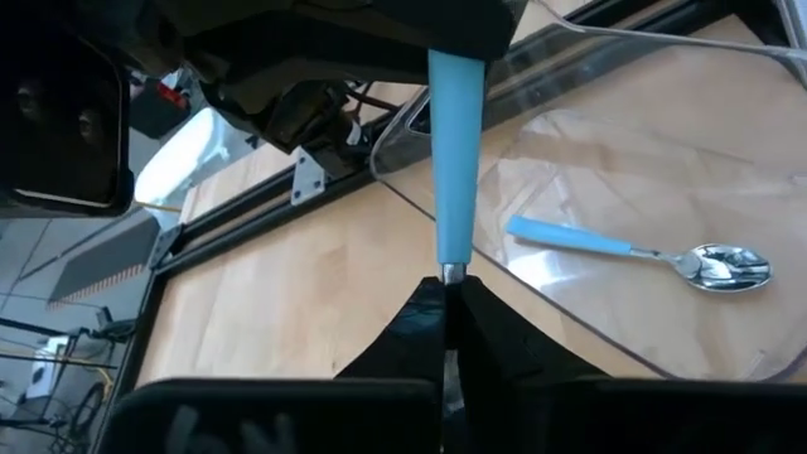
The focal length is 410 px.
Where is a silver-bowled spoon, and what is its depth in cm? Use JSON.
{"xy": [724, 269], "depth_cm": 23.0}
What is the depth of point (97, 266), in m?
3.07
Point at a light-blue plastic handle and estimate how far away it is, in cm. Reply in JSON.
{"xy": [542, 232], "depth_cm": 30.5}
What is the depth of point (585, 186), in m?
0.31
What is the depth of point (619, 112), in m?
0.33
